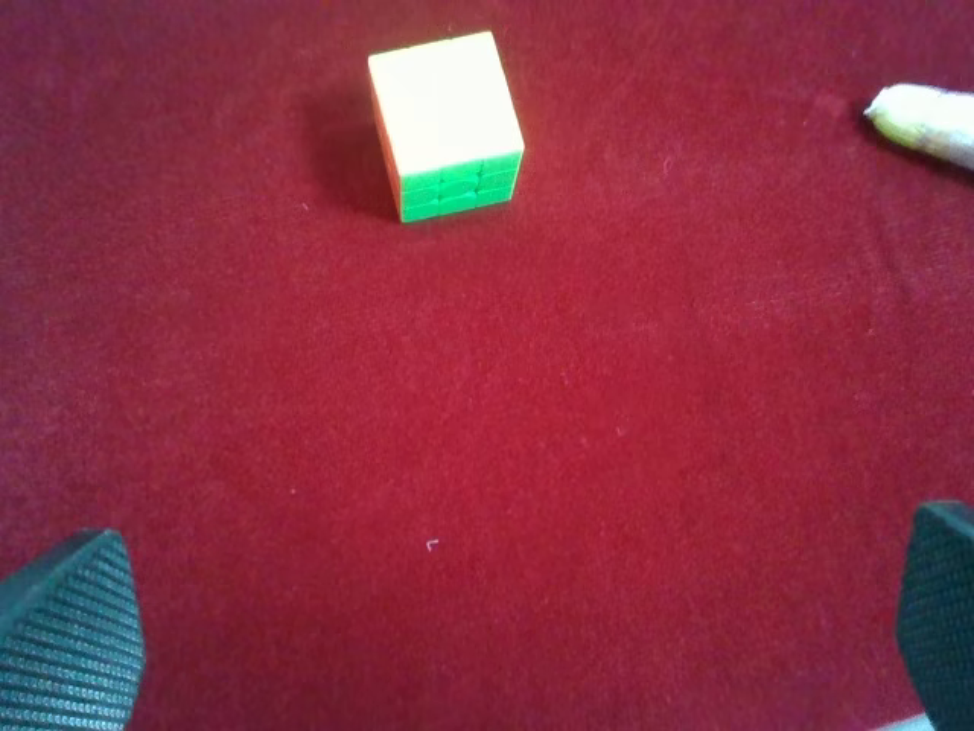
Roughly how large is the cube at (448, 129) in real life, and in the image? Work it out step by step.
True size: about 7.6 cm
Edges: (430, 44), (466, 209)
Size in pixels = sqrt((466 - 430)^2 + (209 - 44)^2) = 169 px
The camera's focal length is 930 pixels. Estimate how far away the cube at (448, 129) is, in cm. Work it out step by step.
Distance from the camera = focal length * true size / size in pixels = 930 * 7.6 / 169 = 41.8 cm
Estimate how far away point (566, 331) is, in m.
0.443
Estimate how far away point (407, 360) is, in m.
0.432
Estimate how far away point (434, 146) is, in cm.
39.5
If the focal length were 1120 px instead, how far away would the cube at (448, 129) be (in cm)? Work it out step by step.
Distance from the camera = focal length * true size / size in pixels = 1120 * 7.6 / 169 = 50.4 cm
